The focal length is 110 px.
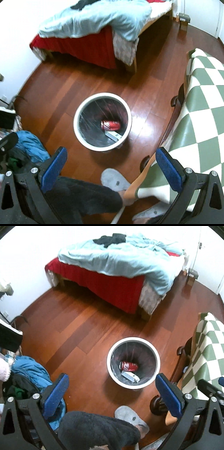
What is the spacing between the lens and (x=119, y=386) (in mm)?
646

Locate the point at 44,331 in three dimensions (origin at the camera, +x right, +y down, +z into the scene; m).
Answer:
(-0.697, -0.076, 0.937)

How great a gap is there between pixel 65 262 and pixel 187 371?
145.1 cm

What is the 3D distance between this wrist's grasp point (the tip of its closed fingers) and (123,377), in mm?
577

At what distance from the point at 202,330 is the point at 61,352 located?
39.70 inches

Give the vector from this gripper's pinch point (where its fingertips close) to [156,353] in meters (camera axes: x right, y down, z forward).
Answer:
(0.215, 0.031, 0.338)

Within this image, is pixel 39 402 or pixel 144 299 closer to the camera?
pixel 39 402

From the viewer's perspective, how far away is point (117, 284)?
743 millimetres

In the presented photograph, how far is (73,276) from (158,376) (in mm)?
1229

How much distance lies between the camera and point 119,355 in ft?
1.889

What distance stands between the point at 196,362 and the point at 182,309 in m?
0.926

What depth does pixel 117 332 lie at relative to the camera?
0.875m

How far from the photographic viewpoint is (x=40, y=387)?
1.490 feet

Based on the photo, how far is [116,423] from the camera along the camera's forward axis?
0.283 meters

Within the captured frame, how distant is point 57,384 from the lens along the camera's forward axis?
0.084 m

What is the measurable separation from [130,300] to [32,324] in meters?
1.137

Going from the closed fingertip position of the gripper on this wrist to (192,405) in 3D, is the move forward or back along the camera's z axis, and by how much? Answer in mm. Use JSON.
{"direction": "back", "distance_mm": 79}

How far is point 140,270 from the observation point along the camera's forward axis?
20.84 inches

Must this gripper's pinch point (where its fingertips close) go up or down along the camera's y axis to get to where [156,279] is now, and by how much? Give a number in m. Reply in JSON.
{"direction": "up", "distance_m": 0.392}

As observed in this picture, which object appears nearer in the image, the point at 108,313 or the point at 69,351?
the point at 69,351

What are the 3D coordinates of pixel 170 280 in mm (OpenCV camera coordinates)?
(348, -349, 489)

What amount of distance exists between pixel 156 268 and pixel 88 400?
929 millimetres

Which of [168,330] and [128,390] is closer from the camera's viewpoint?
[128,390]

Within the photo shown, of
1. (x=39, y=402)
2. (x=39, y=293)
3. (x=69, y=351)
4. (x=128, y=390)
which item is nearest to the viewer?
(x=39, y=402)

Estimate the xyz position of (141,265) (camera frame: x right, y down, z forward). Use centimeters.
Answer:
(17.5, -43.9, 50.9)

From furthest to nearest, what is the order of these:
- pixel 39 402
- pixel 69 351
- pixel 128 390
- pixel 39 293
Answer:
pixel 39 293
pixel 69 351
pixel 128 390
pixel 39 402

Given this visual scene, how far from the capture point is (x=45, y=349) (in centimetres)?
82.2
